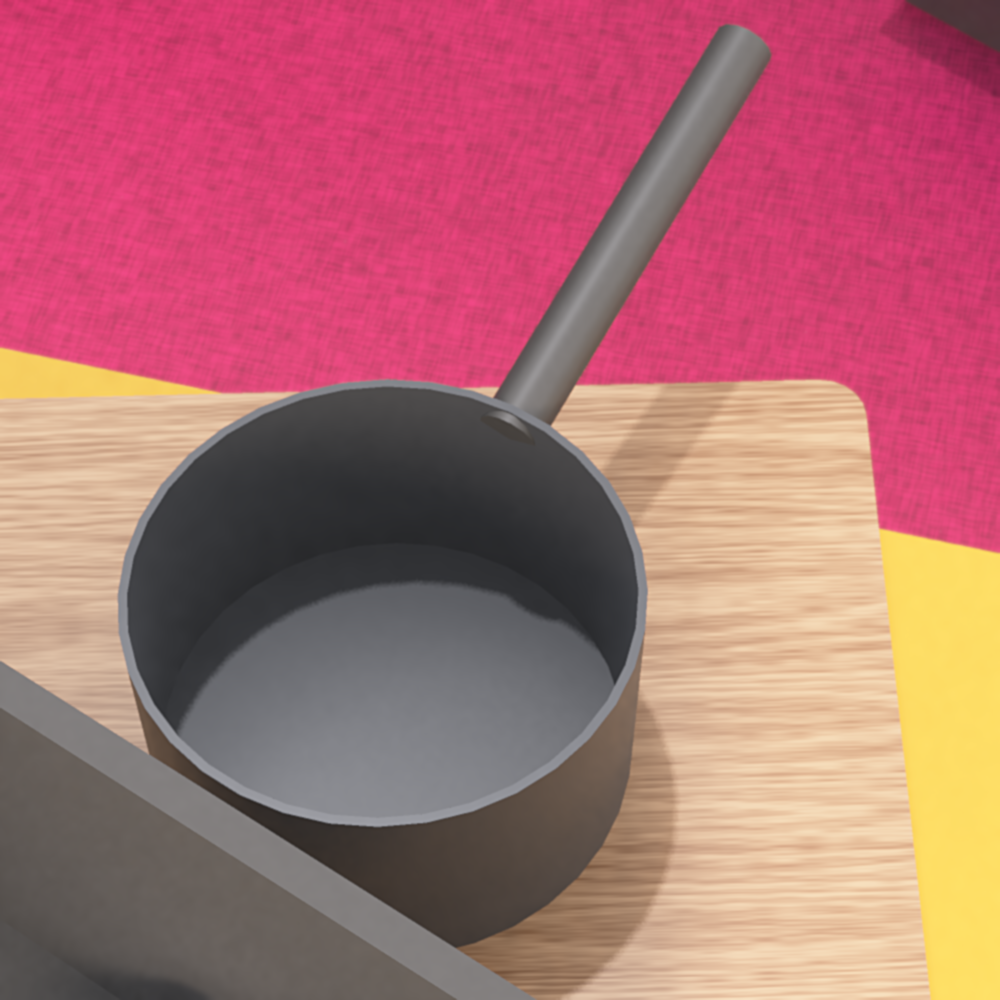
distance the spot at column 745, row 124 to the pot near column 423, row 596 = 129.3cm.
camera-to-pot near column 423, row 596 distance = 111.0cm.
distance from the spot at column 483, row 380 to the spot at column 283, row 948 = 133.7cm.
farther one between the spot at column 557, row 477 and the spot at column 188, row 867 = The spot at column 557, row 477.
the spot at column 745, row 124 or the spot at column 430, row 426 in front = The spot at column 430, row 426.
the spot at column 483, row 380 depth estimate = 221.4cm.
